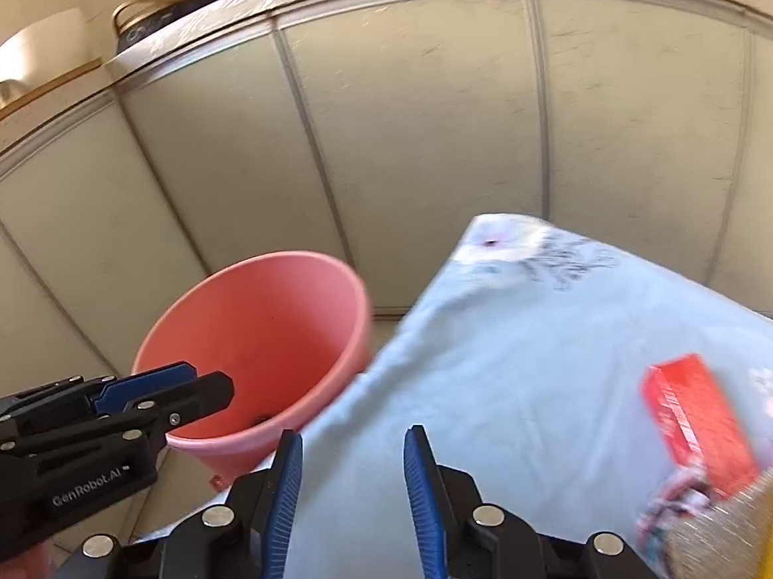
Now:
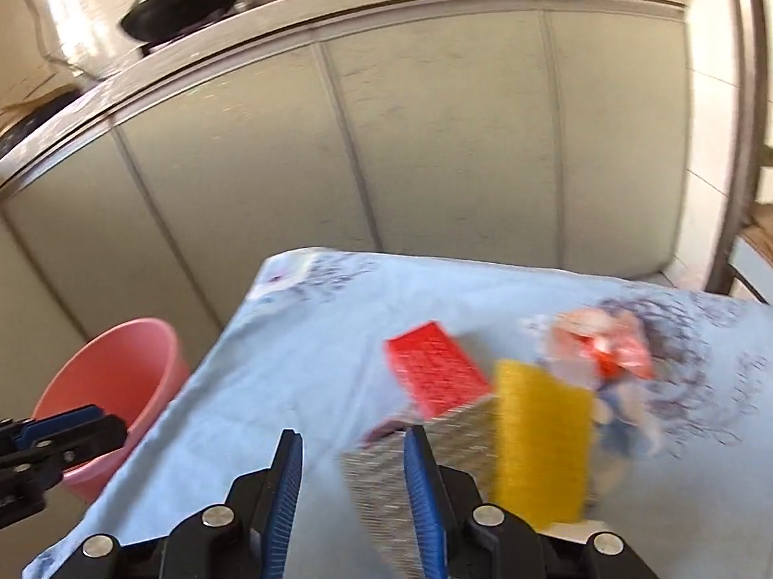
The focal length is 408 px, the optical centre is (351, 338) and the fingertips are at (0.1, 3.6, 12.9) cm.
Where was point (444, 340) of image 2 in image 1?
[707, 381]
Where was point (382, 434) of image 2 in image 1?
[682, 490]
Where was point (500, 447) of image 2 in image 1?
out of view
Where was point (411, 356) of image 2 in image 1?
[679, 391]
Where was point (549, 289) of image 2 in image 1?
out of view
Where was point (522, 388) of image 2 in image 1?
out of view
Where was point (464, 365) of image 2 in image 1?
[726, 417]
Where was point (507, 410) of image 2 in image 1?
out of view
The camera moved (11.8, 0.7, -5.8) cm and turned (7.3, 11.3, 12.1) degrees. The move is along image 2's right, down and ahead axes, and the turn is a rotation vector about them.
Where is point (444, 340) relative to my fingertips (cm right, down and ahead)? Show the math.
Same point in image 1: (707, 381)
Lens distortion: too large to triangulate
Depth by eye ≈ 26.9 cm
Right of the camera = (x − centre x) × depth / focal length = (444 − 351) × 26.9 / 408 = 6.1 cm
Down from the camera = (y − centre y) × depth / focal length = (340 − 338) × 26.9 / 408 = 0.1 cm
Offset = (right, down, depth) − fingertips = (6.1, 0.1, 26.9) − (0.1, 3.6, 12.9) = (6.0, -3.5, 14.0) cm
Would the fingertips close on that exact spot? no
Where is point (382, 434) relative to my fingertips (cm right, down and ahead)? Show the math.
Same point in image 1: (682, 490)
Lens distortion: too large to triangulate
Depth by eye ≈ 20.7 cm
Right of the camera = (x − centre x) × depth / focal length = (382 − 351) × 20.7 / 408 = 1.6 cm
Down from the camera = (y − centre y) × depth / focal length = (434 − 338) × 20.7 / 408 = 4.9 cm
Offset = (right, down, depth) − fingertips = (1.6, 4.9, 20.7) − (0.1, 3.6, 12.9) = (1.5, 1.3, 7.8) cm
Would the fingertips close on that exact spot? no
